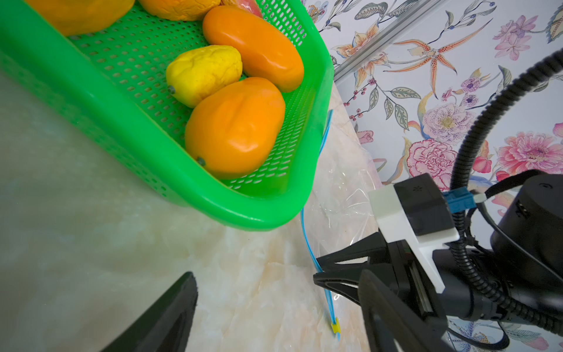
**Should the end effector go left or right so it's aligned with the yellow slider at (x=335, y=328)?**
Right.

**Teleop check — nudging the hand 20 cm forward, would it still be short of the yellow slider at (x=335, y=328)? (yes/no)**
No.

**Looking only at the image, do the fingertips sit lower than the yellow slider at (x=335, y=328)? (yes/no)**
No.

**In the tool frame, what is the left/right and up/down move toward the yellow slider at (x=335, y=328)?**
7.0 cm to the right / 18.4 cm down.

